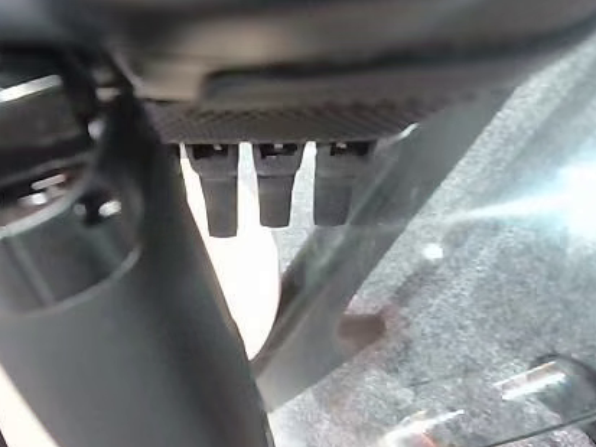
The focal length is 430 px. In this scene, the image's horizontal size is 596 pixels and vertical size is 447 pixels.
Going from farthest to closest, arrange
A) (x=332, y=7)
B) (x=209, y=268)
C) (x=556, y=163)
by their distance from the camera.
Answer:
1. (x=556, y=163)
2. (x=209, y=268)
3. (x=332, y=7)

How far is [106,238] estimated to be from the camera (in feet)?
0.180

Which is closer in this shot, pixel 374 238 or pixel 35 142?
pixel 35 142

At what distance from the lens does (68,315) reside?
0.184ft

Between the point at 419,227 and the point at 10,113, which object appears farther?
the point at 419,227

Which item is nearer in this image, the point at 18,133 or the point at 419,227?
the point at 18,133

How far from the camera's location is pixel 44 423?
2.62 inches

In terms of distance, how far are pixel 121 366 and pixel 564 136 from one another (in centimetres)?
26.5

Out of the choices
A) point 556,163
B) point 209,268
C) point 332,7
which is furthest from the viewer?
point 556,163

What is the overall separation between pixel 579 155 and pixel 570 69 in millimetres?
44

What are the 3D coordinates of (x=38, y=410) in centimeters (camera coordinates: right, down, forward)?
(-4.3, 3.1, 6.5)

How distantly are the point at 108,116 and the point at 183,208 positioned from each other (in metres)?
0.020

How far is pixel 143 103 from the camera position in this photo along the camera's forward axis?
0.205 ft

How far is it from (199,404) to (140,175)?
4.3 cm

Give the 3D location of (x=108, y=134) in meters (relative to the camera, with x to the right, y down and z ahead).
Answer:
(-0.025, -0.012, 0.055)

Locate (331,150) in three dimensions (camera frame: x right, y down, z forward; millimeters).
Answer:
(8, -19, 120)

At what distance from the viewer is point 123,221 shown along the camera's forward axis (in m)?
0.057

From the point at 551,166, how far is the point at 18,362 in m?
0.277

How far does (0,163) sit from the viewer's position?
0.051 m

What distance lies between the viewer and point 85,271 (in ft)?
0.178

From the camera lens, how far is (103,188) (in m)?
0.054

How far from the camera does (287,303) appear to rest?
13.65 inches

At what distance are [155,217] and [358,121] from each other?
0.036 meters
